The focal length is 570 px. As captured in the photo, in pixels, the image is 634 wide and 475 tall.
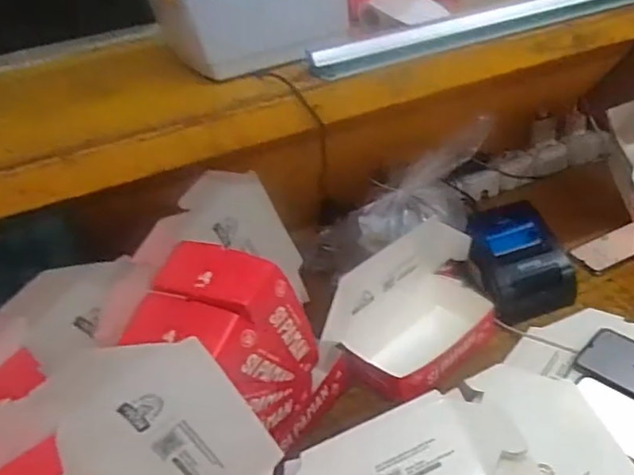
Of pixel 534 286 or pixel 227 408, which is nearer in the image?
pixel 227 408

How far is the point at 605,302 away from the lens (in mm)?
766

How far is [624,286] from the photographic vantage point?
0.775 m

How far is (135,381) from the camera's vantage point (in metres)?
0.523

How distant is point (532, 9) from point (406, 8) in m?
0.148

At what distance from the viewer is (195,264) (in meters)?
0.615

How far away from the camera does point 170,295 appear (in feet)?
2.017

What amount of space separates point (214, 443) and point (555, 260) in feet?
1.684

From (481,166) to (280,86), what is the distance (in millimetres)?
597

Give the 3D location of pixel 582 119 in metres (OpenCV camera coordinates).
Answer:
(0.546, -0.244, 1.107)

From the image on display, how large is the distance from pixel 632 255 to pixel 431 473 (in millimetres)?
498

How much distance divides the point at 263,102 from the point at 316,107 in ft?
0.172

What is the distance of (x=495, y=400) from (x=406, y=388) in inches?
4.29

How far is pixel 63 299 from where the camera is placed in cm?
62.0

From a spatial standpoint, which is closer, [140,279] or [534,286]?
[140,279]

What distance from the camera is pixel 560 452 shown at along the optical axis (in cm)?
56.0

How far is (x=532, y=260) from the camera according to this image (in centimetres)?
77.4

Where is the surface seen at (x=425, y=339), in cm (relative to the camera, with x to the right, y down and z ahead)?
(15.3, 14.2, 77.6)

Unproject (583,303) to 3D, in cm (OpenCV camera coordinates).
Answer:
(38.8, 9.6, 77.4)

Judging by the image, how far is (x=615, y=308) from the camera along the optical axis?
2.474 ft
